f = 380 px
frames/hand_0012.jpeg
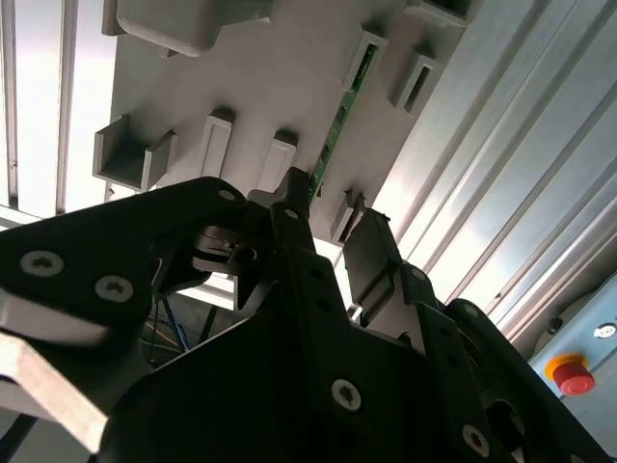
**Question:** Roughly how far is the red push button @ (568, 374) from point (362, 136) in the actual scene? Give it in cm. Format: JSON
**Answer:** {"answer_cm": 26.9}

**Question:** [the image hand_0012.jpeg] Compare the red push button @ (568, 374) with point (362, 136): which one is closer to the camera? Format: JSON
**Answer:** {"answer": "point (362, 136)"}

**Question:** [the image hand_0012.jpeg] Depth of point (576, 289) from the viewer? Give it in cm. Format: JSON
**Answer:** {"answer_cm": 34.3}

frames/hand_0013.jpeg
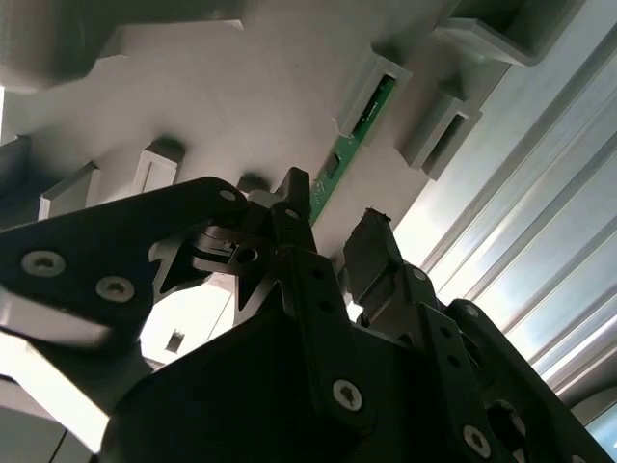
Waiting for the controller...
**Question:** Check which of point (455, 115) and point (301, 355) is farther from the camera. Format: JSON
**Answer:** {"answer": "point (455, 115)"}

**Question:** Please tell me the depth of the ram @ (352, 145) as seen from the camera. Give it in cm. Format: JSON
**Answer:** {"answer_cm": 17.2}

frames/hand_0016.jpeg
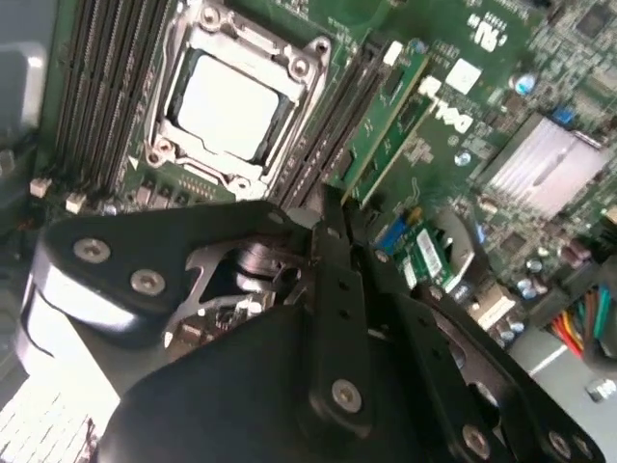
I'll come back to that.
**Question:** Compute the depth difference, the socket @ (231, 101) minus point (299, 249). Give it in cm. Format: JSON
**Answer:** {"answer_cm": 6.5}

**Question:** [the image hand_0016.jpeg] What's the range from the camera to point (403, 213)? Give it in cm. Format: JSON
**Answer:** {"answer_cm": 22.3}

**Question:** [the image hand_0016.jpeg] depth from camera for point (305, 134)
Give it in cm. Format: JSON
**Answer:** {"answer_cm": 20.3}

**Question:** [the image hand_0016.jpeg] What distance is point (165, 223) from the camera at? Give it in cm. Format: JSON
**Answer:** {"answer_cm": 9.2}

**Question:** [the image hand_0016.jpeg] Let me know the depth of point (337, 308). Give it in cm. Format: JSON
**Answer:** {"answer_cm": 8.6}

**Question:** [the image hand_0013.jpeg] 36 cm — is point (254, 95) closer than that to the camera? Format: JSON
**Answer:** {"answer": true}

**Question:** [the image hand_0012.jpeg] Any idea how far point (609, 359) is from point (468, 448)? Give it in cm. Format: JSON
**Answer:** {"answer_cm": 37.1}

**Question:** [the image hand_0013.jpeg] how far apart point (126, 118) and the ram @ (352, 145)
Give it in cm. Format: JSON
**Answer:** {"answer_cm": 11.0}

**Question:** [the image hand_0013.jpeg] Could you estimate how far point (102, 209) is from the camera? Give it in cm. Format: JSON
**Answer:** {"answer_cm": 8.6}

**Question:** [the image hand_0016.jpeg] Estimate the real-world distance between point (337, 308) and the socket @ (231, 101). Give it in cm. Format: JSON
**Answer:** {"answer_cm": 14.0}

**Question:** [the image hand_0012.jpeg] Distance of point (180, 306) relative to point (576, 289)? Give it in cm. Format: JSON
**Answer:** {"answer_cm": 133.9}

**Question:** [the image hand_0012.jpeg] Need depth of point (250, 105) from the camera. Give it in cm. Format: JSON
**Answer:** {"answer_cm": 26.6}

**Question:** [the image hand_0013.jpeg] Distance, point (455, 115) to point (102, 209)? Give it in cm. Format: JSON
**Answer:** {"answer_cm": 14.6}

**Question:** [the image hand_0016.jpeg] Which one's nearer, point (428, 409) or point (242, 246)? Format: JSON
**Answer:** {"answer": "point (428, 409)"}

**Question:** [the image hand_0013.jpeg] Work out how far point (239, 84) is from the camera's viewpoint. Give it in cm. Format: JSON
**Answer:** {"answer_cm": 17.7}

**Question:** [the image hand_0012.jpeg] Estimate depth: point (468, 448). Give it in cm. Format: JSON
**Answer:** {"answer_cm": 6.6}

